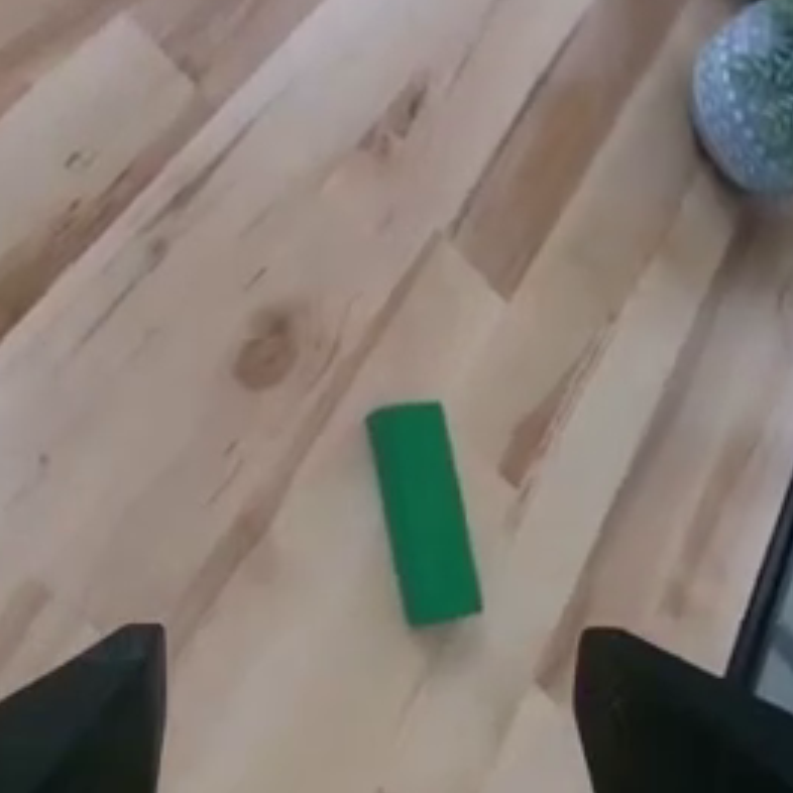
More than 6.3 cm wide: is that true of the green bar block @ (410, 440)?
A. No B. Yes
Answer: A
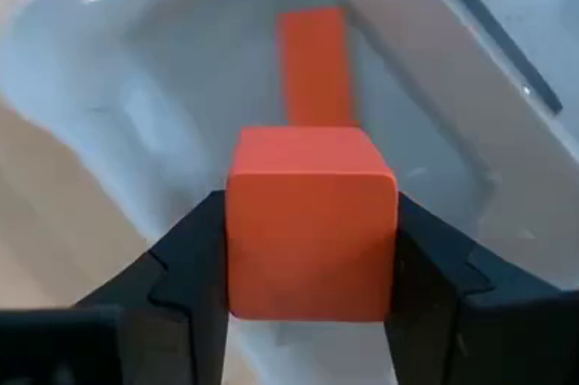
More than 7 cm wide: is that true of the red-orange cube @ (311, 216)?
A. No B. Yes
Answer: A
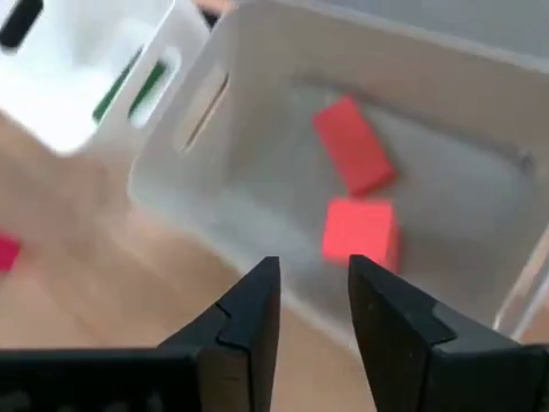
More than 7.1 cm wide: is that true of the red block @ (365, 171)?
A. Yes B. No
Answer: B
